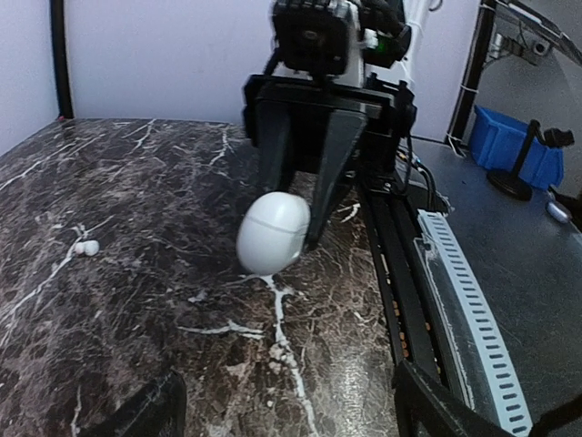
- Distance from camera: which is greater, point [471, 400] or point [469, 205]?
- point [469, 205]
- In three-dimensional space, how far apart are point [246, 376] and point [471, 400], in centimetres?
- 18.4 centimeters
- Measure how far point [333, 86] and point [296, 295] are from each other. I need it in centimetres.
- 18.2 centimeters
